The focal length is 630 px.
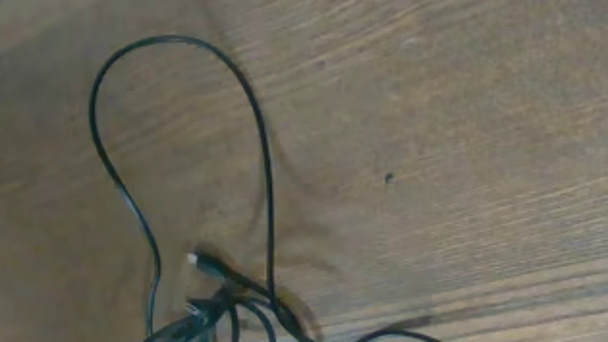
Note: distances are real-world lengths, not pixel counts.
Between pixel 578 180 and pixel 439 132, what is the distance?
0.08m

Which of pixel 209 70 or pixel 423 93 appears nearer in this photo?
pixel 423 93

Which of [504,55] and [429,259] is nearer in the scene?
[504,55]

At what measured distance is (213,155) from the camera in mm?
396

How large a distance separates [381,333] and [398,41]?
0.17m

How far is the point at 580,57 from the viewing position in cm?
30.4

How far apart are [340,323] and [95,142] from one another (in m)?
0.20

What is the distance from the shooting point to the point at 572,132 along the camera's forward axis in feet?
1.01

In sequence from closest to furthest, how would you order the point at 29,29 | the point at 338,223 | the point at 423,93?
the point at 423,93 < the point at 338,223 < the point at 29,29

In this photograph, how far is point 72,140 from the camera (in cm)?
44.0

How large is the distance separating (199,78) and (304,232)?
4.51 inches

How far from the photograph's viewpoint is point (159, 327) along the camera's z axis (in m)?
0.42

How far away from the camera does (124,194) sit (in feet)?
1.39

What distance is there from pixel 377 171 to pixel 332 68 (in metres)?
0.06

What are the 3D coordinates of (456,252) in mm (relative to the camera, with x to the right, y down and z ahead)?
(84, 44, 335)

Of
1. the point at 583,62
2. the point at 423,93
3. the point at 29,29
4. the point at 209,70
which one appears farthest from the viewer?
the point at 29,29

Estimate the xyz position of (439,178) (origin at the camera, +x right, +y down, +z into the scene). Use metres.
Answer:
(0.074, 0.004, 0.337)

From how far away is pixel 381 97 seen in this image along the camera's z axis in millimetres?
348

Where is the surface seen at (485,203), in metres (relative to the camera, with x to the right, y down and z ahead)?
(0.097, 0.018, 0.327)

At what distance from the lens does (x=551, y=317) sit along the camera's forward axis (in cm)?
31.5

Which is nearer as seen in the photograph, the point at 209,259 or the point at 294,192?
the point at 294,192

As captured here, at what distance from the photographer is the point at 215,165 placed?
1.297 ft

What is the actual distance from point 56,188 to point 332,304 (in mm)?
214
